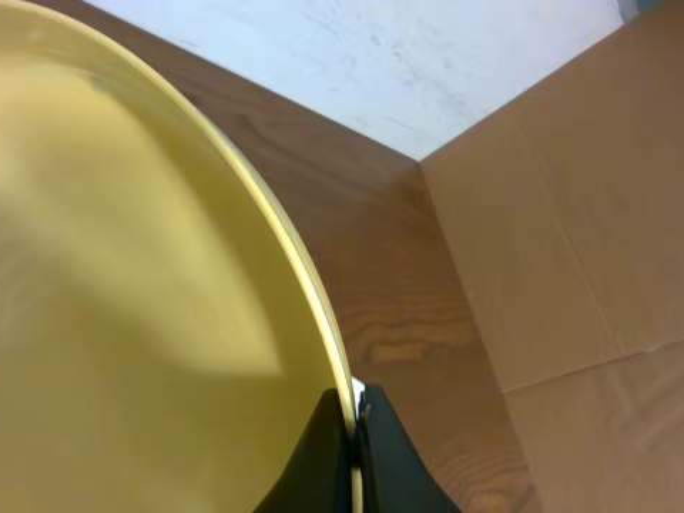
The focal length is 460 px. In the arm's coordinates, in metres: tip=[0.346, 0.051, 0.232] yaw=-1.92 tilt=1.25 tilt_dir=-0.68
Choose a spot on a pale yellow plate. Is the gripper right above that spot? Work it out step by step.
Pale yellow plate: at (76, 287)
Spot straight below the gripper: (261, 452)
Error right in the picture ≈ -0.049 m
Error up in the picture ≈ 0.034 m
Picture right, in the arm's axes = (cos(yaw), sin(yaw)) = (cos(-1.92), sin(-1.92)) = (-0.342, -0.940)
Picture up, in the arm's axes = (-sin(yaw), cos(yaw)) = (0.940, -0.342)
Move = error right × picture right + error up × picture up = -0.049 × (-0.342, -0.940) + 0.034 × (0.940, -0.342) = (0.049, 0.034) m
New position = tip + move = (0.346, 0.051) + (0.049, 0.034) = (0.395, 0.085) m
Distance to move = √(0.049² + 0.034²) = 0.060 m
Lined up (within 0.02 m)? 0.060 ≥ 0.02, so no
